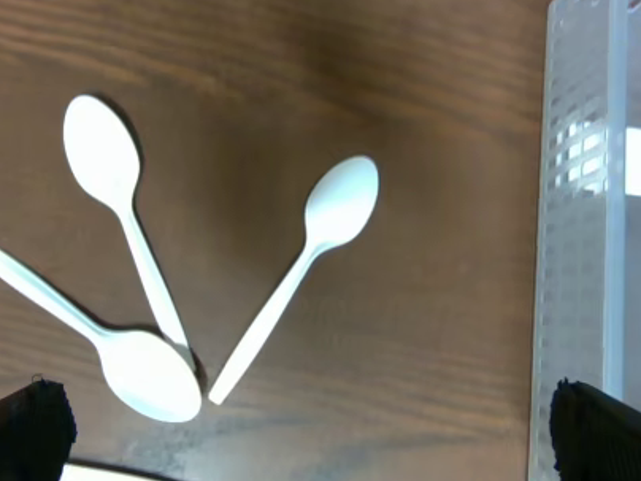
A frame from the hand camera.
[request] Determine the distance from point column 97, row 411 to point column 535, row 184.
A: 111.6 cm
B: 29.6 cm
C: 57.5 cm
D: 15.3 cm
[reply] B
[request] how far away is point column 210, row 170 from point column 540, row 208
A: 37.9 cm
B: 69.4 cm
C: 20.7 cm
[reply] C
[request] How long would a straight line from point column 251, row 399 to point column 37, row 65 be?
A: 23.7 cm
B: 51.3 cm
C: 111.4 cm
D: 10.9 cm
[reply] A
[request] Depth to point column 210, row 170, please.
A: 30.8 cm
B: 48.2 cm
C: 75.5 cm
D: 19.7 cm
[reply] A
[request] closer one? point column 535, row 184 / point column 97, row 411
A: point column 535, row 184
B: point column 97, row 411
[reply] B
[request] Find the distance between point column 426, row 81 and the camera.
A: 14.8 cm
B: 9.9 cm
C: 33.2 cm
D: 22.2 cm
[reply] C
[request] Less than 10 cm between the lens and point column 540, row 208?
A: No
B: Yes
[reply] A
